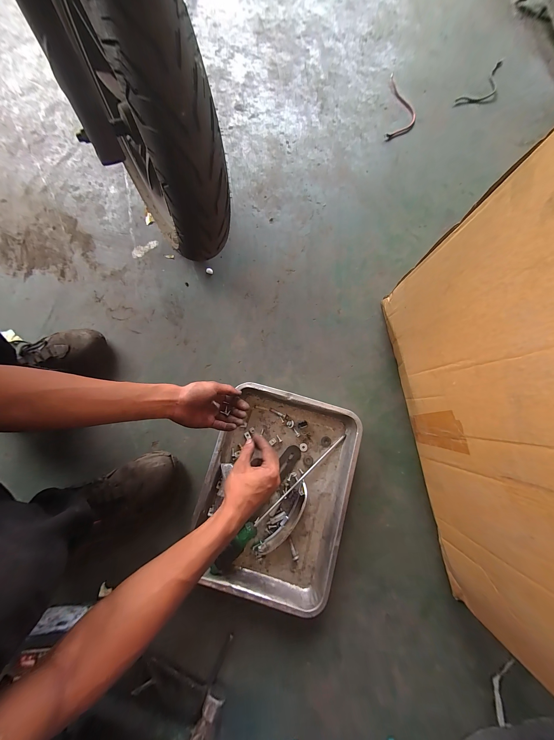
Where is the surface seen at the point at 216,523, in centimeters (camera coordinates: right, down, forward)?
(-8.8, 22.4, 35.0)

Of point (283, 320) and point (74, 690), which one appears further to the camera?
point (283, 320)

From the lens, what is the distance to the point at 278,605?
1.445ft

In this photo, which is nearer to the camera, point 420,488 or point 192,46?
point 192,46

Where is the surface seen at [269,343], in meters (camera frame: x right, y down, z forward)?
(-0.019, -0.065, 0.594)

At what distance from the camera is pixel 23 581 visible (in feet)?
0.571

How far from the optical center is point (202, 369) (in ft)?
1.889

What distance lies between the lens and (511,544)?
32.5cm

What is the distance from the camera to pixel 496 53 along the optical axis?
2.528ft

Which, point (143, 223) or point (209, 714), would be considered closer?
point (209, 714)

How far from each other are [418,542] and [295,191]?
3.033 ft

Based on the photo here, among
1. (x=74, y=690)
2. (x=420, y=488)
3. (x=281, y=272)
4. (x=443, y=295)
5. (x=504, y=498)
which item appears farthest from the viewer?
(x=281, y=272)

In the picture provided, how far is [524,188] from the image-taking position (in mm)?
272

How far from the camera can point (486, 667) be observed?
469 millimetres

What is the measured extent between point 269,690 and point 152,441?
523 millimetres

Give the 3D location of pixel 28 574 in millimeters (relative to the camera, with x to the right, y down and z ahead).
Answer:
(-188, 155, 181)

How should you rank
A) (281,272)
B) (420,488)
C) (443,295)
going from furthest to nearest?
(281,272) → (420,488) → (443,295)

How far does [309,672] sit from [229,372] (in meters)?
0.611

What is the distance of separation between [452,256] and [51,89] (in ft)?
3.654

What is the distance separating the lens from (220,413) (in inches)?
18.77

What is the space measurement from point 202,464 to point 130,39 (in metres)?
0.615

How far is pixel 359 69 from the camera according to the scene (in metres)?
0.759

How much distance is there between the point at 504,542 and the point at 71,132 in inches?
51.01
